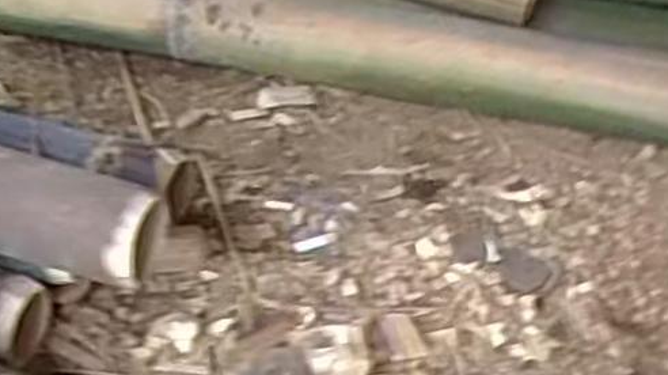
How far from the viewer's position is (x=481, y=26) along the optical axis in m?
0.85

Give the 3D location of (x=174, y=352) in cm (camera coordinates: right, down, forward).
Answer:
(-9.7, 10.0, 62.0)

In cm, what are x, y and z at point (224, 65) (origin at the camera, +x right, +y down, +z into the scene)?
(-9.8, -10.9, 90.1)

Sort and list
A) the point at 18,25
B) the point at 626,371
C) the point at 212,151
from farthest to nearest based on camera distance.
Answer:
1. the point at 18,25
2. the point at 212,151
3. the point at 626,371

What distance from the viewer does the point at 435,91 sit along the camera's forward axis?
867 mm

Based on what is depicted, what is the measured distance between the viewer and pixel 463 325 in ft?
2.19

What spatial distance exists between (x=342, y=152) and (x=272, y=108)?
8.2cm

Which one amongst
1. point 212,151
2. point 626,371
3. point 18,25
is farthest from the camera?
point 18,25

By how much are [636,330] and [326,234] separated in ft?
0.73

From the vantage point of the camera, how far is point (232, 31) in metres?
0.86

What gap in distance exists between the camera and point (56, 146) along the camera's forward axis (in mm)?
710

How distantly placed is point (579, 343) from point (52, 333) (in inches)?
13.36

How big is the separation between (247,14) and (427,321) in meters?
0.33

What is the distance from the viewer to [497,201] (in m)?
0.79

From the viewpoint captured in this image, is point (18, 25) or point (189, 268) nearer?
point (189, 268)

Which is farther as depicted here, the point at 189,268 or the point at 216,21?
the point at 216,21

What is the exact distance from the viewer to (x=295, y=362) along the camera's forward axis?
610mm

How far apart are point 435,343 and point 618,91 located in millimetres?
297

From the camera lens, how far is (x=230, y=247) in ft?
2.33

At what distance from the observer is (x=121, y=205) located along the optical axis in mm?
524

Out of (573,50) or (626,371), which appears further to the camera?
(573,50)

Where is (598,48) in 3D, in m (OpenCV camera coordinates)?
(0.220, -0.116, 0.844)

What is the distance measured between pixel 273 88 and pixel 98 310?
306mm
